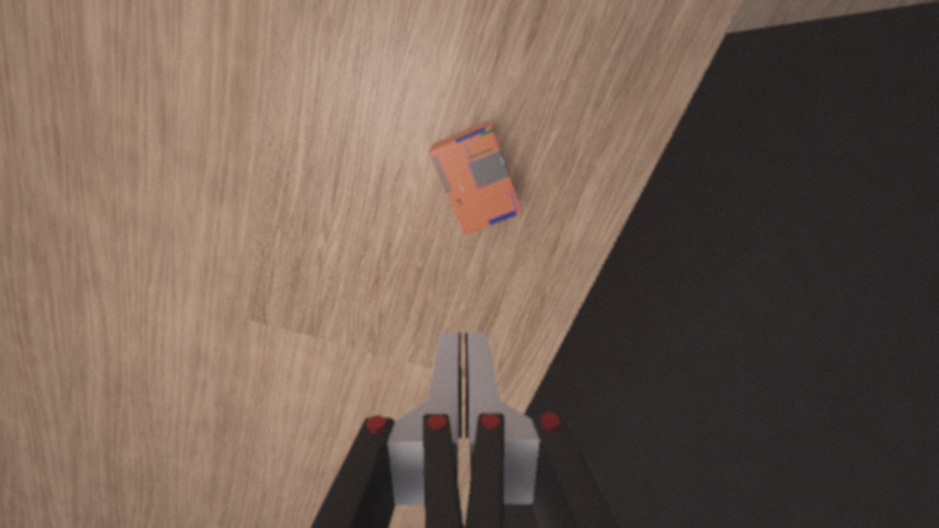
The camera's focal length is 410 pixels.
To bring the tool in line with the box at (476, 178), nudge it right.
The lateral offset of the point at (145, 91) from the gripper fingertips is 29.5 cm to the left.
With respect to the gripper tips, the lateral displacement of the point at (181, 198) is 29.3 cm to the left.
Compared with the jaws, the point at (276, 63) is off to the left.
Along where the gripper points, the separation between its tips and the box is 24.9 cm.
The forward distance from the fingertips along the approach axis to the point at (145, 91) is 30.3 cm.
